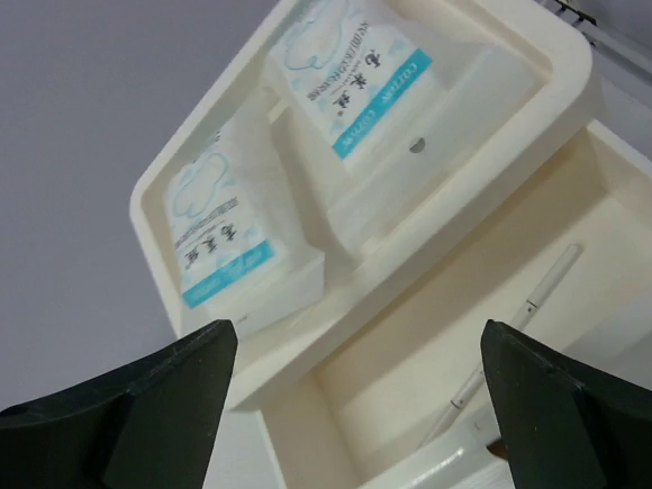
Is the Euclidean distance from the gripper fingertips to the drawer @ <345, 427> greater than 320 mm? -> no
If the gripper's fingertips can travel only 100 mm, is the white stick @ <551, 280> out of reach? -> yes
